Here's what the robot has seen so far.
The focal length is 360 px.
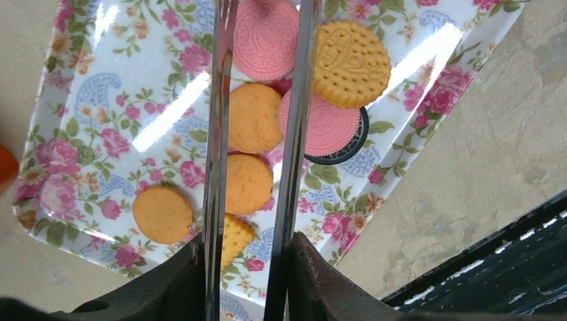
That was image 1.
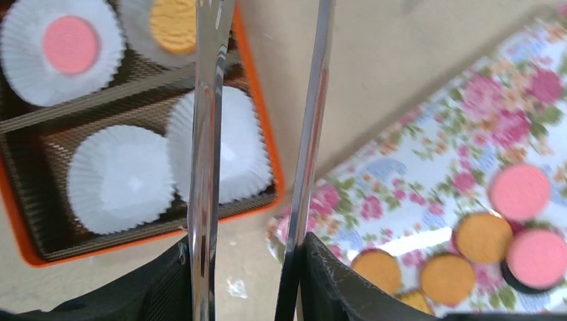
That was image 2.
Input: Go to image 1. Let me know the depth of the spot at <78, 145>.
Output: 22.8 cm from the camera.
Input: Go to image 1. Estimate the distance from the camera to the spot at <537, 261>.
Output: Estimated at 26.0 cm.
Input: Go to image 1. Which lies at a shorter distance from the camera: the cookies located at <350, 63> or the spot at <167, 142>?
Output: The cookies located at <350, 63> sit closer.
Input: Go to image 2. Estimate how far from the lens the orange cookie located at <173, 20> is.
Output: 27.6 cm from the camera.
